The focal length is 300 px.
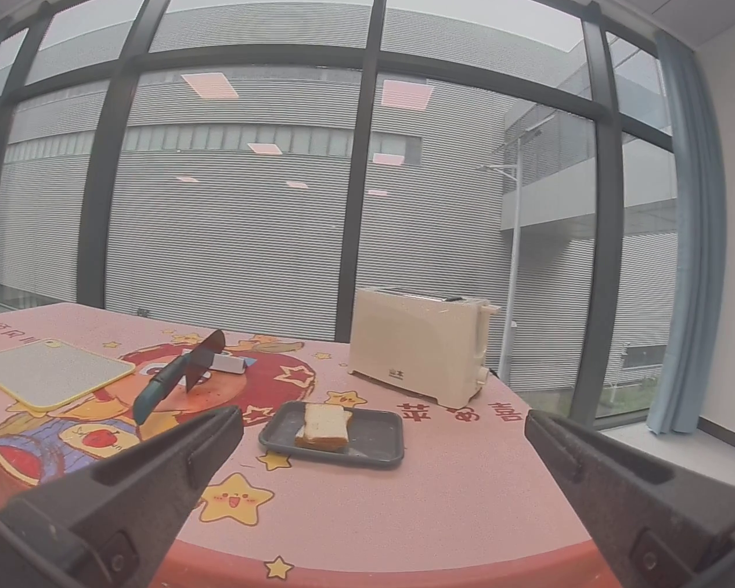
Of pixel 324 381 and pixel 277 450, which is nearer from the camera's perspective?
pixel 277 450

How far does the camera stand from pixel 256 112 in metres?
1.396

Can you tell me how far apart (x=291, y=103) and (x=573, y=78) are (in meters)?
1.728

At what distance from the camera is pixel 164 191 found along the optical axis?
56.86 inches

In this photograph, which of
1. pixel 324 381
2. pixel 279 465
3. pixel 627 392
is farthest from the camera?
pixel 627 392

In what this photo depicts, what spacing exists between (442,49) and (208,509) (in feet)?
6.425

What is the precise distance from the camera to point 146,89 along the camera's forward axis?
134.9cm

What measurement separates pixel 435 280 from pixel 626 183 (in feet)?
4.687

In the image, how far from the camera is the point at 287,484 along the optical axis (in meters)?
0.264

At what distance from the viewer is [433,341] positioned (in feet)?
1.513

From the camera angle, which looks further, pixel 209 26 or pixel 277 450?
pixel 209 26

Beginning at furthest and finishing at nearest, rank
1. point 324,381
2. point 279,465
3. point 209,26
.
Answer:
point 209,26 > point 324,381 > point 279,465

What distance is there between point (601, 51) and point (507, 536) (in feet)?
8.005

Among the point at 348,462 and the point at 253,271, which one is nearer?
the point at 348,462

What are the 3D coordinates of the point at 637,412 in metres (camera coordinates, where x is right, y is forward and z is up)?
(1.910, 1.635, -0.904)

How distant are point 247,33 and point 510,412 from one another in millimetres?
2115

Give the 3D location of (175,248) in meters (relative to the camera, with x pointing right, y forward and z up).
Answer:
(-1.048, 1.483, 0.231)

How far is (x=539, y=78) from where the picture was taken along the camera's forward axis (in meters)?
1.348

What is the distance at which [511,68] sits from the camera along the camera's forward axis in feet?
4.387

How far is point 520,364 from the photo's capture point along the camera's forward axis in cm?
156.8

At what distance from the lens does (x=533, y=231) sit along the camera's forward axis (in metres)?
1.476

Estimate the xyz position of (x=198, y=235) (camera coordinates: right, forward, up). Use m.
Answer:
(-0.903, 1.479, 0.293)

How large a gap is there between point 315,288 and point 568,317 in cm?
143.3
